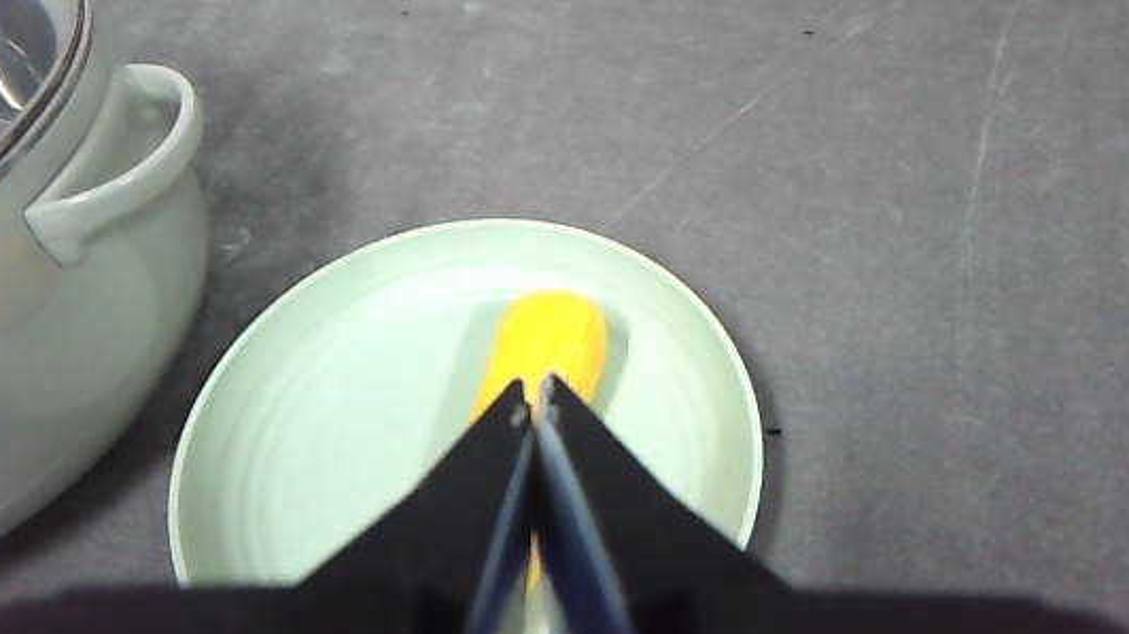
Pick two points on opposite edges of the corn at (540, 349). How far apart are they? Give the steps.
Real span ≈ 4.4 cm
Opposite edges: (488, 358), (607, 339)
Span in the image = sqrt((607 - 488)^2 + (358 - 339)^2) = 121 px
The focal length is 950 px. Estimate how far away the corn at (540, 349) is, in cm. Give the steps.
Distance from the camera = focal length * real span / span in the image = 950 * 4.4 / 121 = 34.5 cm
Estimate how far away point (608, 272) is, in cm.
38.1
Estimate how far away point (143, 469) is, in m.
0.360
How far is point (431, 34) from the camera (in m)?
0.539
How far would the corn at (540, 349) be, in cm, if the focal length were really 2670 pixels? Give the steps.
Distance from the camera = focal length * real span / span in the image = 2670 * 4.4 / 121 = 97.1 cm
